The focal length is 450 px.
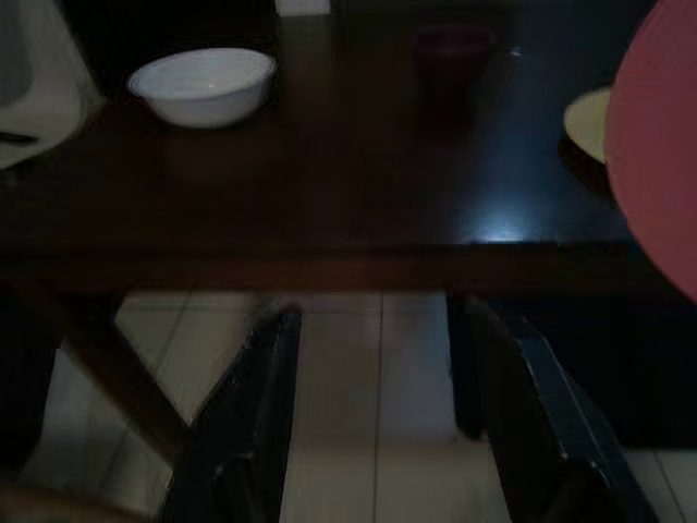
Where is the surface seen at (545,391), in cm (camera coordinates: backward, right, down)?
(-7.2, 3.2, 2.1)

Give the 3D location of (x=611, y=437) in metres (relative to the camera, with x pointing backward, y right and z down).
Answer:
(-0.067, 0.040, 0.027)

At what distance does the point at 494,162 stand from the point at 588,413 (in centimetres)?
39.6

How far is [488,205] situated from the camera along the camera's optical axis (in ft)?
1.25

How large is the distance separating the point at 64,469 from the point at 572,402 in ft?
3.32

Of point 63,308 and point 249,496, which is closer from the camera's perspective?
point 249,496

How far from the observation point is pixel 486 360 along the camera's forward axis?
94 millimetres

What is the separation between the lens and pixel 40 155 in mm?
1004

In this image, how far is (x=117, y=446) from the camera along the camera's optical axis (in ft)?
2.84

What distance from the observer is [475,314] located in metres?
0.10

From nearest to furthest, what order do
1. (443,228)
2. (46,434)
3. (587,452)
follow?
1. (587,452)
2. (443,228)
3. (46,434)

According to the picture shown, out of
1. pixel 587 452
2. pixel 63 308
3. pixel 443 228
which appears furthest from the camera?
pixel 63 308

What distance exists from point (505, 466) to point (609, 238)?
31.2cm

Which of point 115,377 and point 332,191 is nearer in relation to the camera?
point 332,191

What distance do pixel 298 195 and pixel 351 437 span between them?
626 mm

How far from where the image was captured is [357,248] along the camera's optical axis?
357mm

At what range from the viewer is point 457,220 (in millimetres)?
369

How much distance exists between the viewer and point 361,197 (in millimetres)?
402

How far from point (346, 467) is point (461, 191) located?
25.28 inches

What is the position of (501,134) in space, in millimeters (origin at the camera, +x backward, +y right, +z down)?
(-475, 162, -136)

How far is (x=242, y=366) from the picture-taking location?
0.270 ft

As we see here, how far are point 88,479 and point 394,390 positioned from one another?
2.009 feet

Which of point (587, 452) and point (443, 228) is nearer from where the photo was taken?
point (587, 452)
